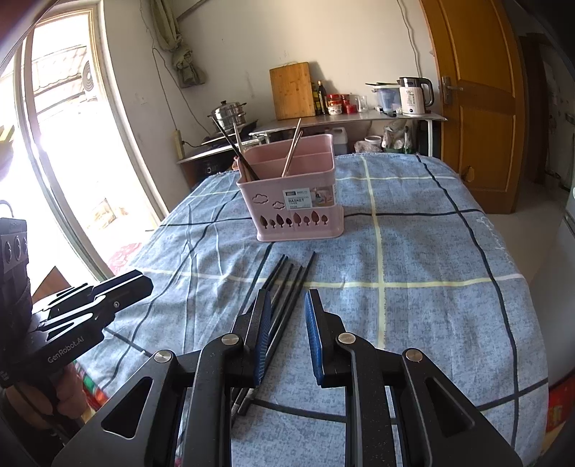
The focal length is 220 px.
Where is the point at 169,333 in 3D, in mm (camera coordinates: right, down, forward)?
(-164, 129, 261)

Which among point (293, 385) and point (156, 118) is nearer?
point (293, 385)

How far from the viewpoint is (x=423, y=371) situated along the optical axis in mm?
55

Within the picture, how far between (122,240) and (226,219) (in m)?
2.760

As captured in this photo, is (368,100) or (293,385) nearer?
(293,385)

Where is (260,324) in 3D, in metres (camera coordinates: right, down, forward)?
(-0.011, 0.036, 0.090)

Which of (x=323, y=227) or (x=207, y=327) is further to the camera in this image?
(x=323, y=227)

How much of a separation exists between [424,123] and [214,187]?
1398 millimetres

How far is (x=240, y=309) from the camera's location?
0.900 ft

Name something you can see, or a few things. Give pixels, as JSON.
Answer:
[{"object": "window", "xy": [64, 162]}]

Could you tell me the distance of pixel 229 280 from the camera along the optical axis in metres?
0.318

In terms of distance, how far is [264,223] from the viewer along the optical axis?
366 mm

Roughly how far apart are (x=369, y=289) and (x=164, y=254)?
15.76 inches

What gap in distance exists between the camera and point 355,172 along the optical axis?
0.510 meters

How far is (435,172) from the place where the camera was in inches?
17.02

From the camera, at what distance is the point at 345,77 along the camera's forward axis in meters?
1.245

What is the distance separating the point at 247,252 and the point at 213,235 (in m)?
0.115

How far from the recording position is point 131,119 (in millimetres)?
1048
